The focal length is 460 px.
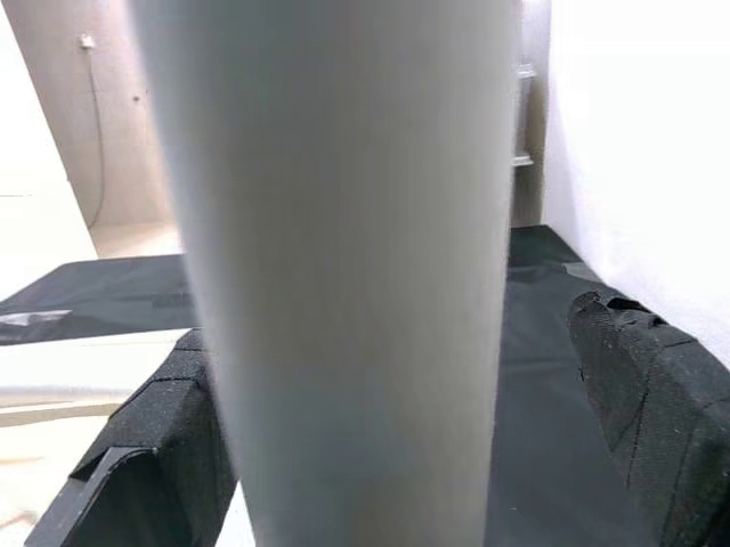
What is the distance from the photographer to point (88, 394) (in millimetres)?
347

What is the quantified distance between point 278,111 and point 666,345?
0.237 ft

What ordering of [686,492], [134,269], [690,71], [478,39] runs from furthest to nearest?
[134,269], [690,71], [686,492], [478,39]

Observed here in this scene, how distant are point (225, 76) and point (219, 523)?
0.218 feet

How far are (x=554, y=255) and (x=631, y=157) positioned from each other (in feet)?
0.605

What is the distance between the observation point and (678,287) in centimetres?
40.3

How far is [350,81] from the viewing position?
38 mm

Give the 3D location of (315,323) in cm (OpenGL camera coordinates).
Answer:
(-0.5, -0.6, -4.8)

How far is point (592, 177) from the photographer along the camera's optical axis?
0.566 m

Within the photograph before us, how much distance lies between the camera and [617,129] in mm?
499

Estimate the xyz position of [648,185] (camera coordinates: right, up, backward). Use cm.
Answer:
(27.4, 7.9, -44.3)

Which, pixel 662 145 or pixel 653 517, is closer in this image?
pixel 653 517

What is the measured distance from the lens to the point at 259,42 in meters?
0.038

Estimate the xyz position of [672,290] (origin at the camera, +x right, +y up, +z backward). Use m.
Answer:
(0.276, -0.020, -0.413)

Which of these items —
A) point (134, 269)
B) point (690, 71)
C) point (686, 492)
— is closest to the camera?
point (686, 492)

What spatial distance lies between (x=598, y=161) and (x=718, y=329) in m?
0.260

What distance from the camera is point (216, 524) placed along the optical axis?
0.238 ft

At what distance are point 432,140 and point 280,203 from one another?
16mm

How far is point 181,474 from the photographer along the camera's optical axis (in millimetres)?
64

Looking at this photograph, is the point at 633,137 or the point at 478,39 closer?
the point at 478,39

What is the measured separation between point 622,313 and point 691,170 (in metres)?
0.377

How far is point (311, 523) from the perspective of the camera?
0.060 meters
